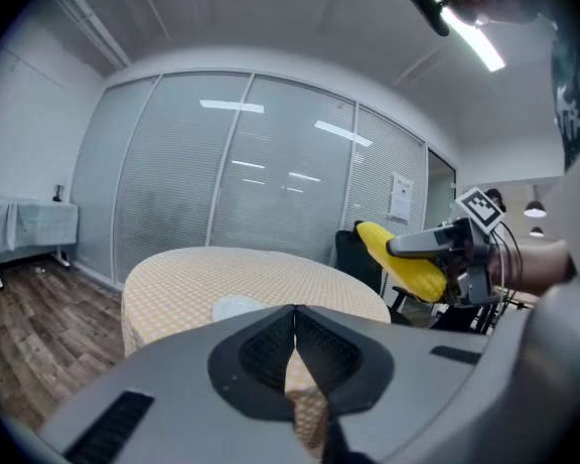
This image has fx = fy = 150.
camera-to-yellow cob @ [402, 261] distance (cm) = 16.6
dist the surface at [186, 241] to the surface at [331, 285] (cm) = 115.1
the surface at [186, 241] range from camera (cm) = 111.3
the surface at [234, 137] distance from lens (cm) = 112.0
